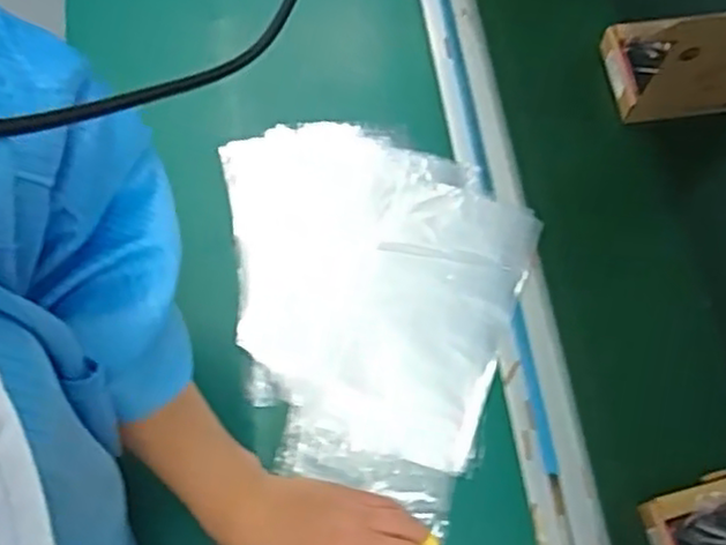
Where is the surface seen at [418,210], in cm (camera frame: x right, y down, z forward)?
(4.2, -4.7, 58.9)

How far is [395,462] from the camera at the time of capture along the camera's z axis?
509 millimetres

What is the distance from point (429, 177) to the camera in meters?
0.605

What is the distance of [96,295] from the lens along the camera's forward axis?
0.361 m

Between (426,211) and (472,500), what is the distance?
0.718 ft

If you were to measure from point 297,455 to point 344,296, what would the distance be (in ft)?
0.403

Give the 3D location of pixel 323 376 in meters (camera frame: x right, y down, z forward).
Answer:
(-0.028, 0.074, 0.538)

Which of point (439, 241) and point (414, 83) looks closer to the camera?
point (439, 241)

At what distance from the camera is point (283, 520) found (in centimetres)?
45.3

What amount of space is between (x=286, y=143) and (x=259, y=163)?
0.094 feet

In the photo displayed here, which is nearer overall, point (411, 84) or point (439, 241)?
point (439, 241)

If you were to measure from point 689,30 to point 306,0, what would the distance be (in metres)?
0.407

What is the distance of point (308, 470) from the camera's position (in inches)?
19.87

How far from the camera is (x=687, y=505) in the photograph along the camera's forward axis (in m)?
0.479

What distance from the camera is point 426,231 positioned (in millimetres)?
583

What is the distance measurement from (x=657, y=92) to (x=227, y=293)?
0.364 meters

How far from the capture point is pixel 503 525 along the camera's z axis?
493 millimetres

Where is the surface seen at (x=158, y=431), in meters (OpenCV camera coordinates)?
(-0.120, 0.093, 0.446)

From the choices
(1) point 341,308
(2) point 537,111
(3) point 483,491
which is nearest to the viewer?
(3) point 483,491

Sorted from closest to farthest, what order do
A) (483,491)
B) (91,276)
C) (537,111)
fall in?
(91,276) < (483,491) < (537,111)

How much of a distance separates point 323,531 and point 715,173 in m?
0.531

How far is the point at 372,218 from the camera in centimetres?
58.7
